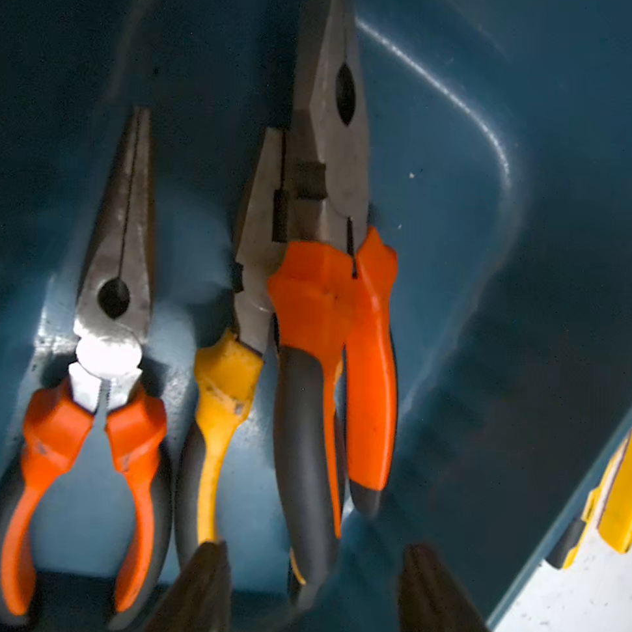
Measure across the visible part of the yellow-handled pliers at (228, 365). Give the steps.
Actual size: about 12.1 cm
Opposite edges: (178, 554), (282, 165)
Apparent size = sqrt((282 - 178)^2 + (554 - 165)^2) = 403 px
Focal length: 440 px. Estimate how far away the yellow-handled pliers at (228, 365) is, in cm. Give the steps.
Distance from the camera = focal length * actual size / apparent size = 440 * 12.1 / 403 = 13.2 cm
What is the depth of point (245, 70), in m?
0.119
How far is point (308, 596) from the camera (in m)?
0.177
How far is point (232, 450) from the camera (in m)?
0.161
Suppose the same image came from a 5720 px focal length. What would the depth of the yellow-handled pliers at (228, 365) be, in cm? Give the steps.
Distance from the camera = focal length * actual size / apparent size = 5720 * 12.1 / 403 = 171.7 cm
